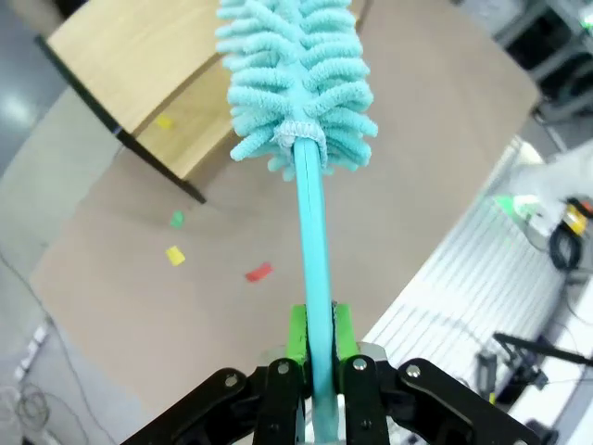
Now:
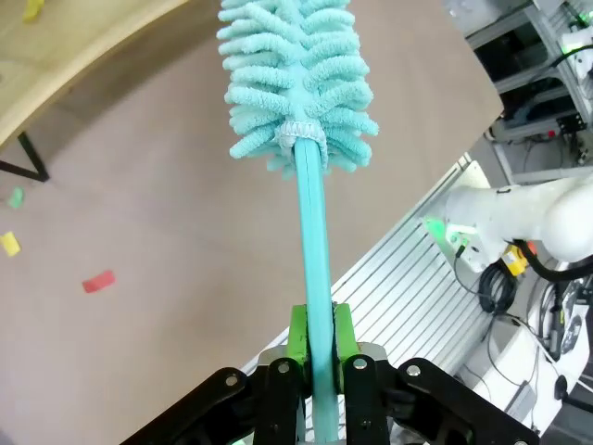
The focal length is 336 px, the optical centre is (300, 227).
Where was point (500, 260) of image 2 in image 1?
[563, 221]
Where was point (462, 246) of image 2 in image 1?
[529, 214]
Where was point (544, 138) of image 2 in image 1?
[590, 110]
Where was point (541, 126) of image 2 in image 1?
[584, 98]
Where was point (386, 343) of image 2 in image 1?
[481, 306]
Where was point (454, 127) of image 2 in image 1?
[501, 117]
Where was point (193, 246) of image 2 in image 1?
[329, 235]
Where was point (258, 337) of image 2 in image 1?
[385, 300]
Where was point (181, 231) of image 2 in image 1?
hidden
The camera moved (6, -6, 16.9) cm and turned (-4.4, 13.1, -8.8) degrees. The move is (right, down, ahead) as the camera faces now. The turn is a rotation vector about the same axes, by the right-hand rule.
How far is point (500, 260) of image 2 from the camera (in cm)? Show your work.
Match in image 1: (563, 221)
Lens distortion: too large to triangulate
Estimated depth ≈ 80.3 cm
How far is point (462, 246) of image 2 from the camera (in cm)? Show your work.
Match in image 1: (529, 214)
Lens distortion: too large to triangulate
Estimated depth ≈ 72.6 cm
